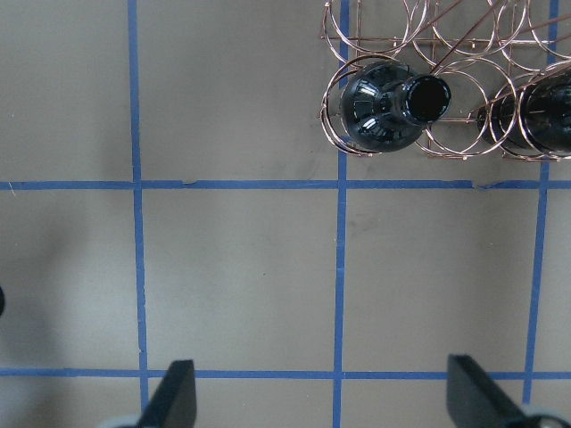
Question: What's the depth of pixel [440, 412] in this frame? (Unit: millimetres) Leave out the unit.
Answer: 522

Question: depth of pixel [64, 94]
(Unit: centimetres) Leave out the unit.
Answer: 48.4

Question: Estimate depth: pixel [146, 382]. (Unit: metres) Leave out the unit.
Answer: 0.525

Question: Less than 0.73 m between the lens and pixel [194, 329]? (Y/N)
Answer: Y

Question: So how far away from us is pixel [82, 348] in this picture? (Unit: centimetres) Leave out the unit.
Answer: 52.1

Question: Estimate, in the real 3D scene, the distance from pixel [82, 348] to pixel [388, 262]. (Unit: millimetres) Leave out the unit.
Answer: 396

